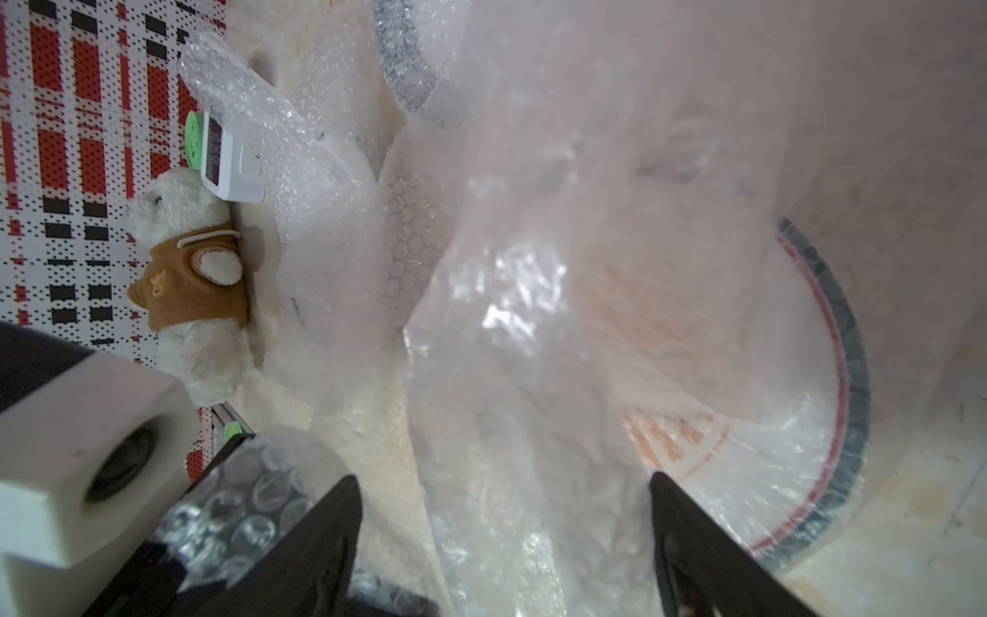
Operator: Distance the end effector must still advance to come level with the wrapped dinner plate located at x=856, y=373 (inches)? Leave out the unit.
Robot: 1.5
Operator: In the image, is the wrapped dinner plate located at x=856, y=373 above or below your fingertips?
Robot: above
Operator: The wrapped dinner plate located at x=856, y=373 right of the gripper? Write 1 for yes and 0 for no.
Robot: 1
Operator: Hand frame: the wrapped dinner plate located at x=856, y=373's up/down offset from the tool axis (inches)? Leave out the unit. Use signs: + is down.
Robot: -0.4
